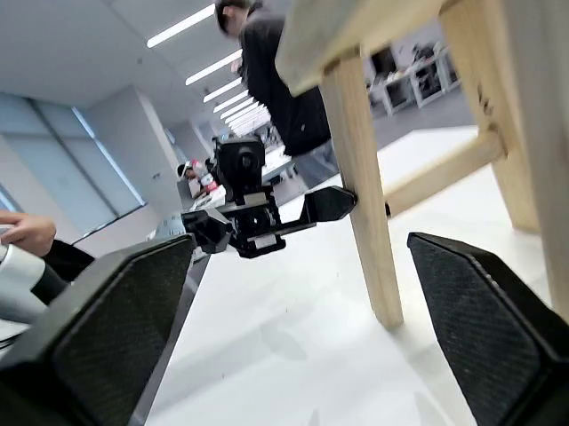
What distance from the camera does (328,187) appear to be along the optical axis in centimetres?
22.4

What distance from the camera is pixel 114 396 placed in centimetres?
6.0

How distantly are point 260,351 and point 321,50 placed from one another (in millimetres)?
304

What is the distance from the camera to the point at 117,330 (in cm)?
6.1

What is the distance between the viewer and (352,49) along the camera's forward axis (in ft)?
0.560

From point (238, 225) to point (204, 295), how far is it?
36.7 cm

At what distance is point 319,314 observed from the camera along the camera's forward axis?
329 millimetres

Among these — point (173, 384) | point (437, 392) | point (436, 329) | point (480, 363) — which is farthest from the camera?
point (173, 384)

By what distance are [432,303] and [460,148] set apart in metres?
0.212

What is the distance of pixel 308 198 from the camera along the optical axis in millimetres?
254

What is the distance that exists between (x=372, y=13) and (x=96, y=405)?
0.185 meters

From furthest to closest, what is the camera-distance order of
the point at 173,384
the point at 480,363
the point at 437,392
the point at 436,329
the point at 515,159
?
the point at 173,384
the point at 515,159
the point at 437,392
the point at 436,329
the point at 480,363

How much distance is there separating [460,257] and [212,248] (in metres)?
0.208

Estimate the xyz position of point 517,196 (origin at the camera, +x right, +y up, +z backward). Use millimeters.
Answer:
(225, 30, -271)

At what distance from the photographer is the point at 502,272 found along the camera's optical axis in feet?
0.207

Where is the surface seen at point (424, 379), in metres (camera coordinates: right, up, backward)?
(0.100, -0.117, -0.206)

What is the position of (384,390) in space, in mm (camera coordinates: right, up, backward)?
(71, -128, -212)

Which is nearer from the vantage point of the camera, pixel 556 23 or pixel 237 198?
pixel 556 23

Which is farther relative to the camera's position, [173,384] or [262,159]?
[173,384]

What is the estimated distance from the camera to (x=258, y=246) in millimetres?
250

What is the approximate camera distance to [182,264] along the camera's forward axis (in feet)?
0.296

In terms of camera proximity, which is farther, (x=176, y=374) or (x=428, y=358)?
(x=176, y=374)
